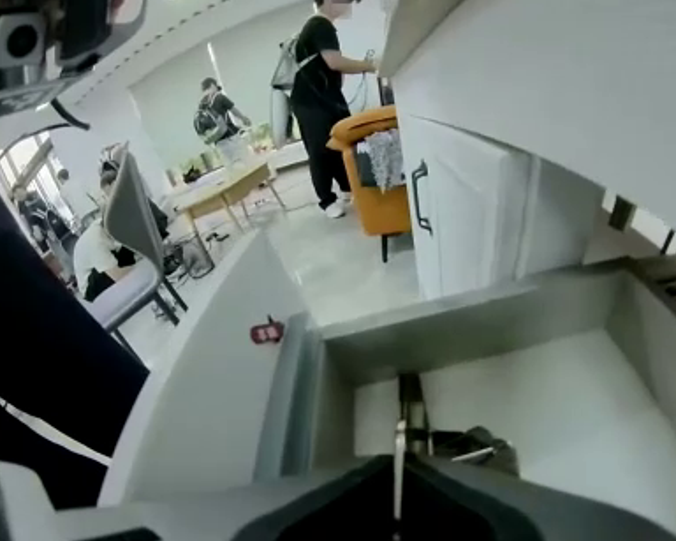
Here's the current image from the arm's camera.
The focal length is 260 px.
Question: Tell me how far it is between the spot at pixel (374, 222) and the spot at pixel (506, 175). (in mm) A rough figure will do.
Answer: 1045 mm

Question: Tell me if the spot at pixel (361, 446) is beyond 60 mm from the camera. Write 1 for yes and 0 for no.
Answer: 1

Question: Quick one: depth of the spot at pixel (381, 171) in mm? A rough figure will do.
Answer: 968 mm

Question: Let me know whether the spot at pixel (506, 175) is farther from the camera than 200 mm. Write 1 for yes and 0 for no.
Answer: 0

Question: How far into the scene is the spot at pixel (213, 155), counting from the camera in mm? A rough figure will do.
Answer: 3883 mm

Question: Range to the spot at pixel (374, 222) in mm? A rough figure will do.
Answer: 1157 mm

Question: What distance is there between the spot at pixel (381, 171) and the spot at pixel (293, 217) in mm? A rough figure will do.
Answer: 1405 mm

